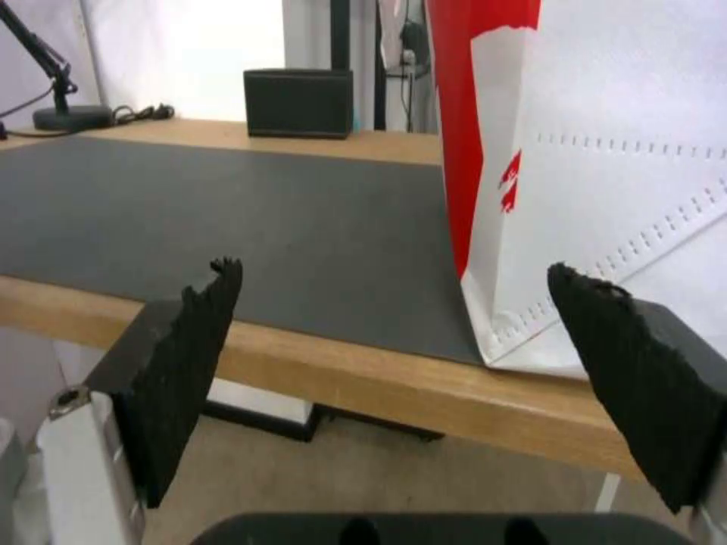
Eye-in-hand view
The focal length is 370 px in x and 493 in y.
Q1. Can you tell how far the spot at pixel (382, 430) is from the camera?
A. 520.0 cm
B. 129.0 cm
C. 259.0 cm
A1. B

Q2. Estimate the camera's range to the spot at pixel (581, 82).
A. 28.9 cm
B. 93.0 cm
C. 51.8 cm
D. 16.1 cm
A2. D

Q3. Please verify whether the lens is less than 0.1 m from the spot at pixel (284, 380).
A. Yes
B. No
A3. B

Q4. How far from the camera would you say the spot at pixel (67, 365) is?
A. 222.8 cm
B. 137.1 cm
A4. B

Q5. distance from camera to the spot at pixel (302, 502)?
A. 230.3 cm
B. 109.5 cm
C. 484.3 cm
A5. B

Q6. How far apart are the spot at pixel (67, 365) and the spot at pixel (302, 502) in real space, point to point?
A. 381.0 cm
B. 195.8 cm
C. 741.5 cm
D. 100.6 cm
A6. D

